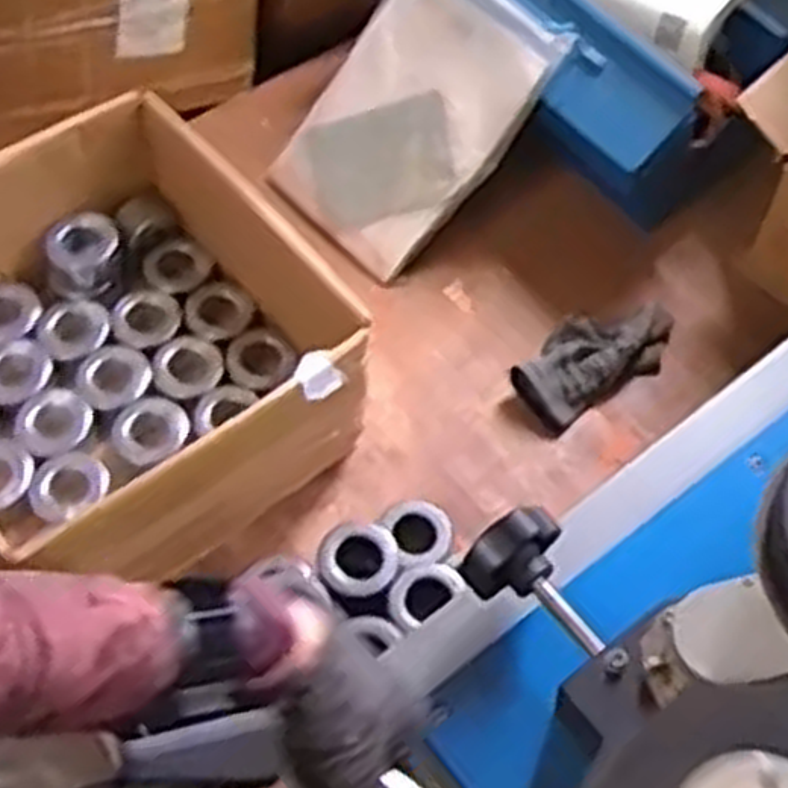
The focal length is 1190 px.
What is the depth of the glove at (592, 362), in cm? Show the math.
Edge pixels: (523, 403), (668, 312)
True size: about 15.3 cm
Size in pixels = sqrt((668 - 523)^2 + (403 - 312)^2) = 171 px
Distance from the camera = focal length * true size / size in pixels = 1190 * 15.3 / 171 = 106.5 cm
